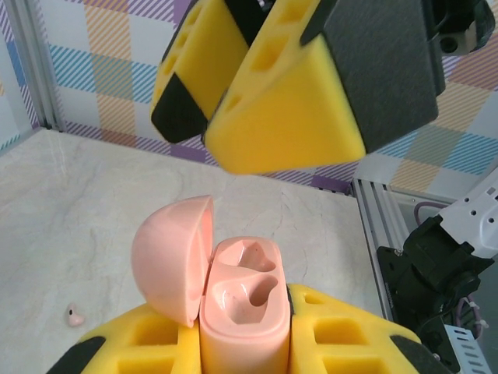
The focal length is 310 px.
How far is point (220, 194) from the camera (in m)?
0.597
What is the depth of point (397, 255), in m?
0.529
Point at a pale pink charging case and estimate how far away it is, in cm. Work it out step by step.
Pixel: (244, 313)
Endpoints: (147, 300), (284, 277)
Span in pixels = √((284 − 147)² + (300 − 277)²) = 139 px
Real span ≈ 3.3 cm
Depth = focal length × real span / span in pixels = 310 × 3.3 / 139 = 7.4 cm
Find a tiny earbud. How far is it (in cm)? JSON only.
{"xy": [75, 319], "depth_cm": 35.9}
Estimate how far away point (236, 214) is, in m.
0.559
